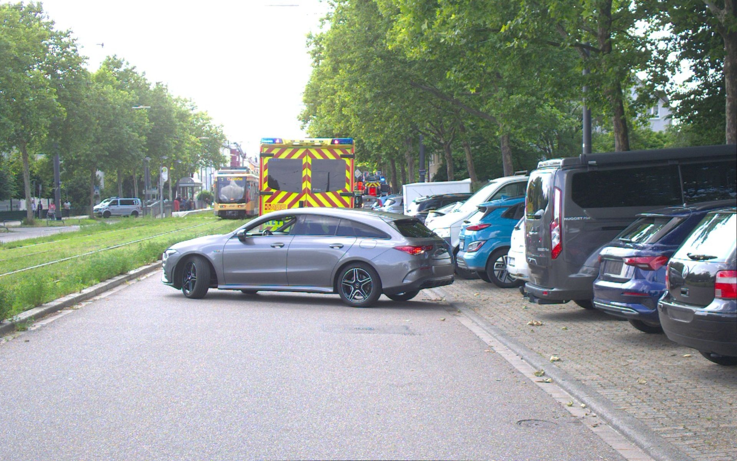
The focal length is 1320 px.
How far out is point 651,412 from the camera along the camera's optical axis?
954 centimetres

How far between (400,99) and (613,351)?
1783 inches

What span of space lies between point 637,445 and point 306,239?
11390 mm

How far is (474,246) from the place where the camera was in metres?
23.1

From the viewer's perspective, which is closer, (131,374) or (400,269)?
(131,374)

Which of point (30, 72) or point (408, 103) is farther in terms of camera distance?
point (30, 72)

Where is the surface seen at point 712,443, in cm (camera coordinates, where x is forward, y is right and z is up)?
(835, 220, -137)

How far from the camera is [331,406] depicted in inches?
389

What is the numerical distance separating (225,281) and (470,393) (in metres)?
10.4

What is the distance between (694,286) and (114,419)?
188 inches

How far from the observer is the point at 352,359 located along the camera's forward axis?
12890 millimetres

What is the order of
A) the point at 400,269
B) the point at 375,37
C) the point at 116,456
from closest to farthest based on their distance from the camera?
the point at 116,456, the point at 400,269, the point at 375,37

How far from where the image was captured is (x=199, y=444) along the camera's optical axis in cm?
836

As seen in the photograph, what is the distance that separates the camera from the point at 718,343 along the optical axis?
1017cm

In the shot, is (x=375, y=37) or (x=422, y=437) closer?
(x=422, y=437)

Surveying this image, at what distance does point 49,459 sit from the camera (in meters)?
7.73

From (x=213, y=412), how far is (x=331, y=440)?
1362 millimetres

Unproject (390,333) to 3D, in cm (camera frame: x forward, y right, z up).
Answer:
(1543, 29, -126)

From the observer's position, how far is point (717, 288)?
10373mm

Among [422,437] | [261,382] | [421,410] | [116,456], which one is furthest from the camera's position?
[261,382]

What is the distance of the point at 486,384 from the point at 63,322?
6703 millimetres

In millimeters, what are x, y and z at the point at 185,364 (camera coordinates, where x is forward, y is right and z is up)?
(12188, -1673, -1278)

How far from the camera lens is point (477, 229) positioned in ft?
75.4
